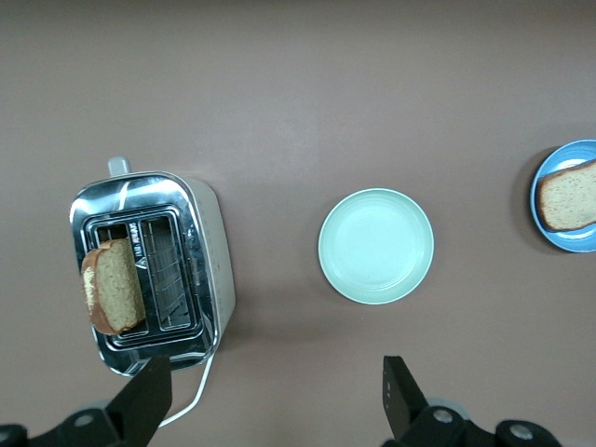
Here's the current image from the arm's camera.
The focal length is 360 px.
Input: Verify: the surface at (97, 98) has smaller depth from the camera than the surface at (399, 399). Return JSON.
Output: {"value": false}
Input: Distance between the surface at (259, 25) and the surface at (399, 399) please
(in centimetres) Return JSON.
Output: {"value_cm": 62.1}
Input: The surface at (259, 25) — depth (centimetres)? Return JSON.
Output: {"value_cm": 59.3}
